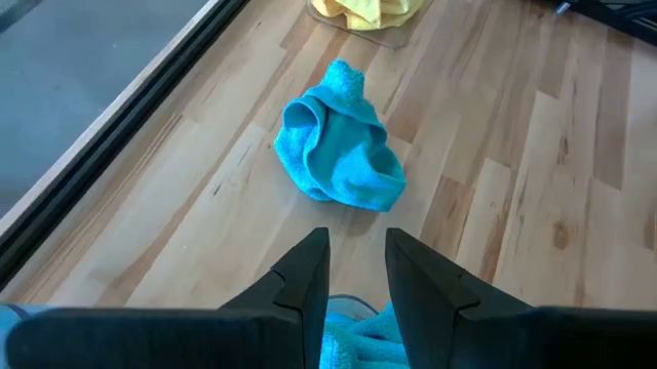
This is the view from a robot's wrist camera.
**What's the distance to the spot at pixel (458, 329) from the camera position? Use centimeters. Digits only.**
5.9

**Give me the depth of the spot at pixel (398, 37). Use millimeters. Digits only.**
463

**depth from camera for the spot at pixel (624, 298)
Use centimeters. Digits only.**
36.1

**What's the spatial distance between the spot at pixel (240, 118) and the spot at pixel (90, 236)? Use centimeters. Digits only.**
18.8

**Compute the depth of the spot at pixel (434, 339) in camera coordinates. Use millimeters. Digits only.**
69

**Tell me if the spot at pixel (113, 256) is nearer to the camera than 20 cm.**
No

